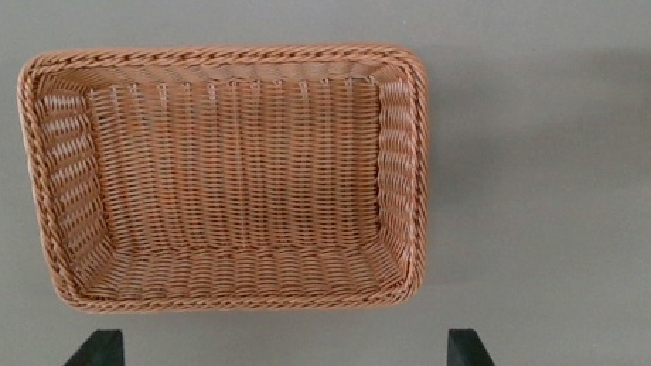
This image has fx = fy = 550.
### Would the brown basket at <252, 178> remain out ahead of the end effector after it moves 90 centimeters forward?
No

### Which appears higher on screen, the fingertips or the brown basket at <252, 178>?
The brown basket at <252, 178>

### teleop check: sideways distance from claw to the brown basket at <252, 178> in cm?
Left 6 centimeters

